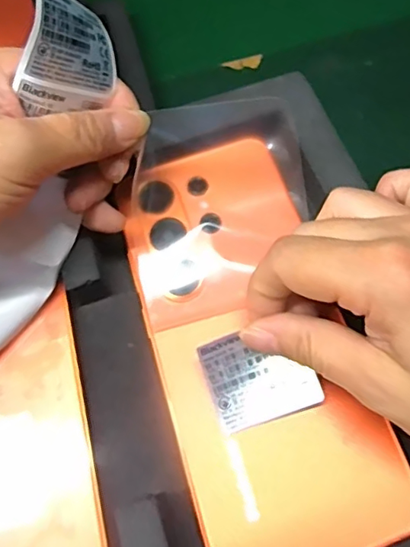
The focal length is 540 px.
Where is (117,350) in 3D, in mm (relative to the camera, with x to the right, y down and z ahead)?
(-37, 31, 246)

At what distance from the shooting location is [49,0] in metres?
0.177

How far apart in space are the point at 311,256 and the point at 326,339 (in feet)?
0.107

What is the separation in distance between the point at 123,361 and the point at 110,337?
12 millimetres

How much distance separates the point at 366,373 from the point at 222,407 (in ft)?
0.196

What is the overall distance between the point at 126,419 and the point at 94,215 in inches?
3.30

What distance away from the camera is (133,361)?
244mm

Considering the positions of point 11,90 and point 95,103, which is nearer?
point 11,90

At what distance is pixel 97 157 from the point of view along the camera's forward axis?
20.1 cm

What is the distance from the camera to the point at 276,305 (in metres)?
0.207

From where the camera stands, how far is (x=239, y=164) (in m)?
0.255

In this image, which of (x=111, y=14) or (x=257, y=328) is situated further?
(x=111, y=14)

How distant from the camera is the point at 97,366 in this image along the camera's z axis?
9.64 inches

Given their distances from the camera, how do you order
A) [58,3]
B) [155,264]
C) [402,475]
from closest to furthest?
[58,3], [402,475], [155,264]

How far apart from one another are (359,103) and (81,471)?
0.335m

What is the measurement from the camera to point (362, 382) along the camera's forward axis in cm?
18.6

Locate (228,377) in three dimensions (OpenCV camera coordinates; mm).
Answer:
(9, 38, 221)

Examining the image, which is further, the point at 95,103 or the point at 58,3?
the point at 95,103

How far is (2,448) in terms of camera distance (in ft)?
0.745

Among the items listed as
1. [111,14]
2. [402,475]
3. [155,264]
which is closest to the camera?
[402,475]

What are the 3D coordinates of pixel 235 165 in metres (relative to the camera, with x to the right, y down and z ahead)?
(0.014, -0.052, 0.255)

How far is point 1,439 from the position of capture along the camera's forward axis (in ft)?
0.749

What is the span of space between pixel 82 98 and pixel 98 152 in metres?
0.024
